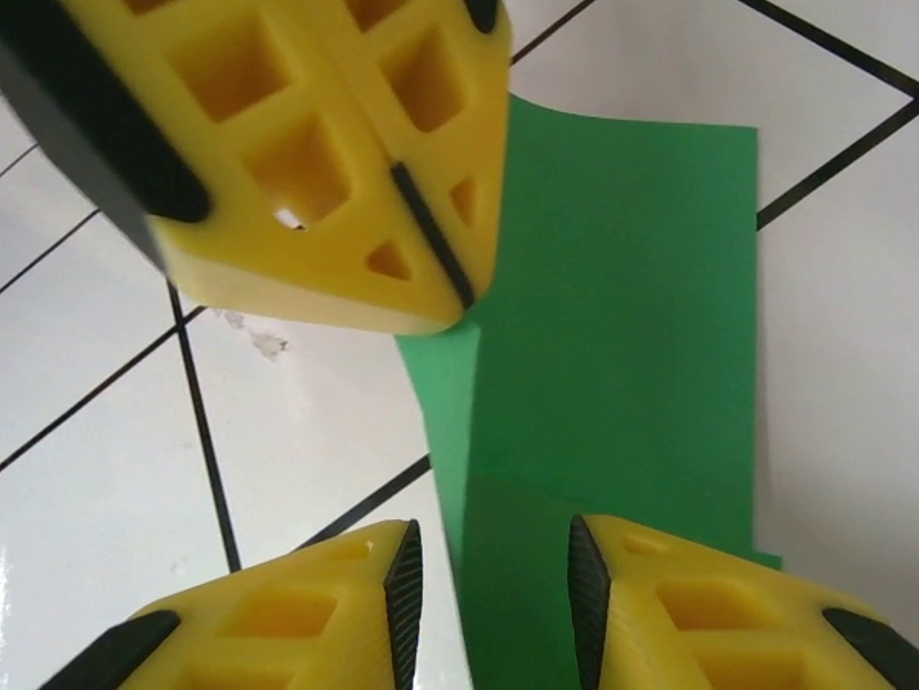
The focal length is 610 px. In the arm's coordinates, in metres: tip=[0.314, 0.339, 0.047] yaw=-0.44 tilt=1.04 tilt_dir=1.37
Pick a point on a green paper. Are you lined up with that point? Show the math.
Green paper: at (592, 389)
Spot straight below the gripper: (562, 580)
Offset right in the picture ≈ 0.010 m
Offset up in the picture ≈ 0.039 m
Picture right, in the arm's axes = (cos(yaw), sin(yaw)) = (cos(-0.44), sin(-0.44)) = (0.905, -0.426)
Picture up, in the arm's axes = (-sin(yaw), cos(yaw)) = (0.426, 0.905)
Move = offset right × picture right + offset up × picture up = 0.010 × (0.905, -0.426) + 0.039 × (0.426, 0.905) = (0.026, 0.031) m
New position = tip + move = (0.314, 0.339) + (0.026, 0.031) = (0.340, 0.370) m
Distance to move = √(0.026² + 0.031²) = 0.040 m
Lined up (within 0.02 m)? 0.040 ≥ 0.02, so no
